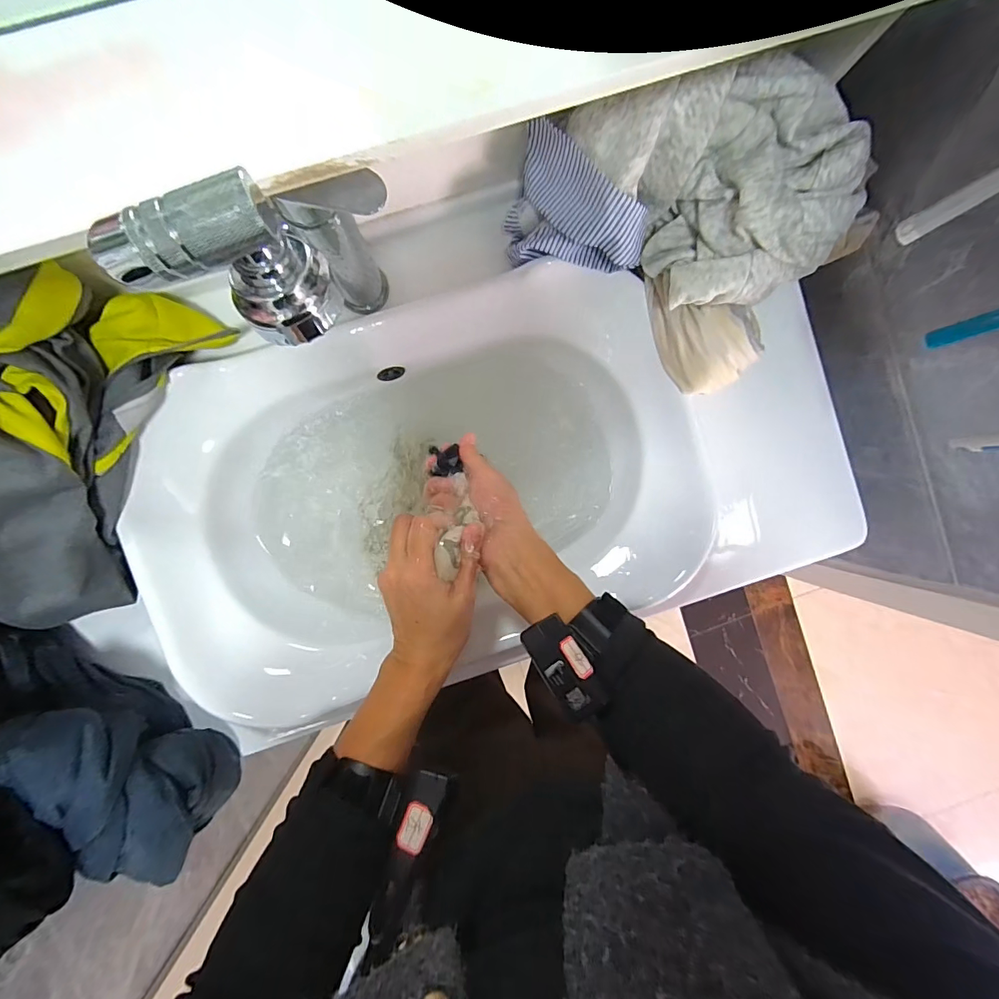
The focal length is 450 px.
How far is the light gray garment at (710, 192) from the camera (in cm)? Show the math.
Endpoints: (640, 260), (871, 131)
True size ≈ 21.3 cm
Size in pixels = sqrt((871 - 640)^2 + (260 - 131)^2) = 265 px
Distance = focal length * true size / size in pixels = 450 * 21.3 / 265 = 36.2 cm
